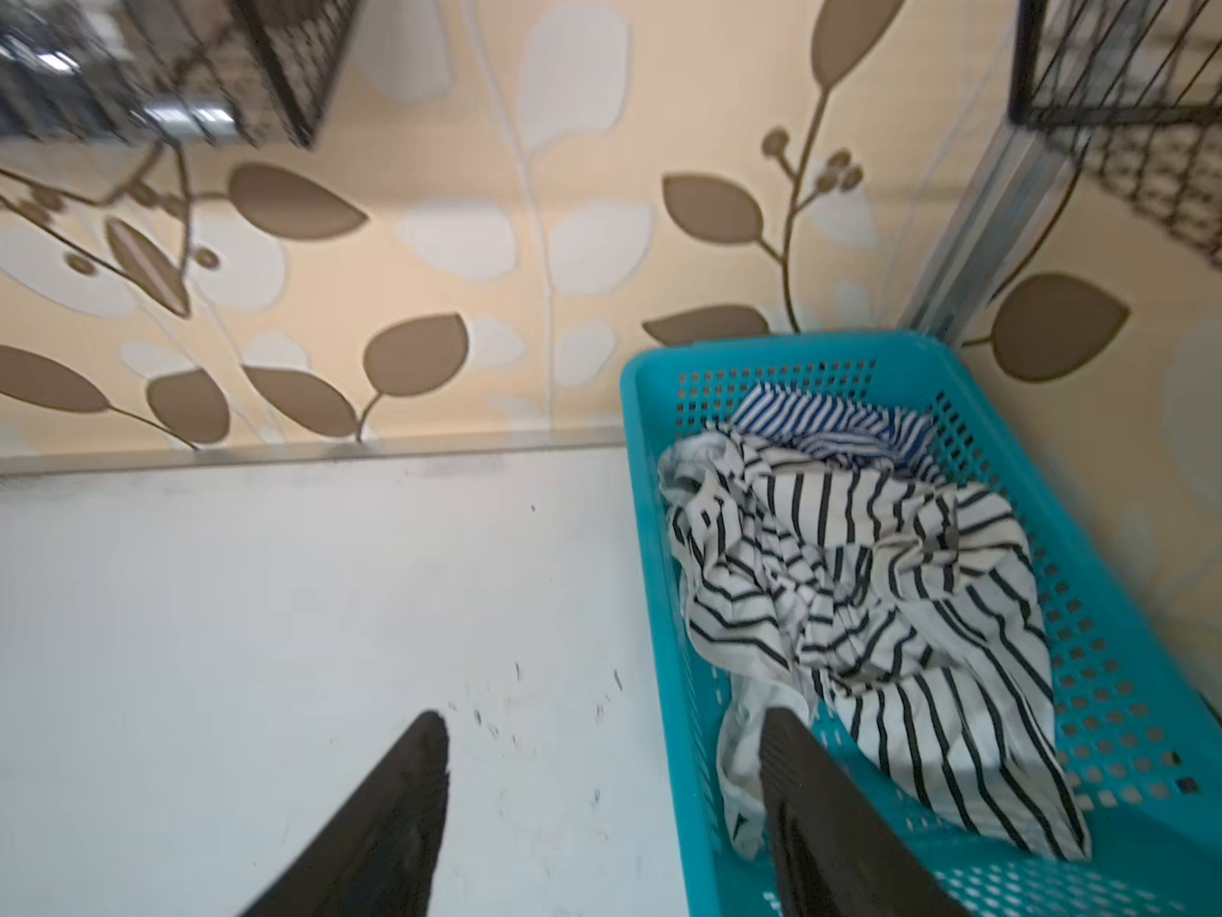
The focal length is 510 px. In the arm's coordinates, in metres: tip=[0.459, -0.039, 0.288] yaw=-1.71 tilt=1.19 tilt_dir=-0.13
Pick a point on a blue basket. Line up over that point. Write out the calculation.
Blue basket: pixel (788, 375)
Spot straight below the gripper: (604, 879)
Offset right in the image: about 0.156 m
Offset up in the image: about 0.306 m
Image right, in the arm's axes = (cos(yaw), sin(yaw)) = (cos(-1.71), sin(-1.71)) = (-0.139, -0.990)
Image up, in the arm's axes = (-sin(yaw), cos(yaw)) = (0.990, -0.139)
Move = offset right * image right + offset up * image up = 0.156 * (-0.139, -0.990) + 0.306 * (0.990, -0.139) = (0.281, -0.197) m
Goal = tip + move = (0.459, -0.039) + (0.281, -0.197) = (0.740, -0.236) m
Distance to move = sqrt(0.281^2 + (-0.197)^2) = 0.343 m
Lined up before moving (within 0.02 m)? 0.343 >= 0.02, so no
